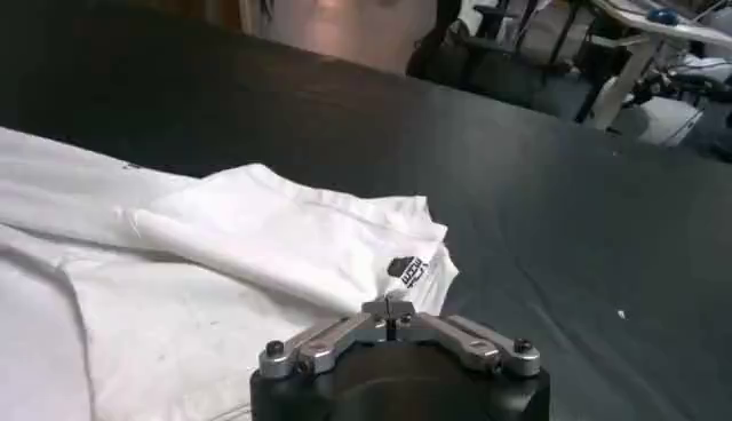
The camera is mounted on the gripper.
Need the closer of the spot at 215,392 and the small dark label at pixel 408,271 to the camera. -> the spot at 215,392
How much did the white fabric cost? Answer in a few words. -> Can't tell from the photo.
What's the range from the camera to the spot at 482,282 (centimeters)? Round it. -> around 29 cm
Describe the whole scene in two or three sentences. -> A white piece of fabric with a dark printed logo near one end lies folded and rumpled on a large black surface. A black and silver gripper reaches in from the bottom edge, its tips close to the fabric. Beyond the surface is a cluttered background with metal parts and cables.
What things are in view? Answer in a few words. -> White fabric, black surface, gripper, background equipment and cables.
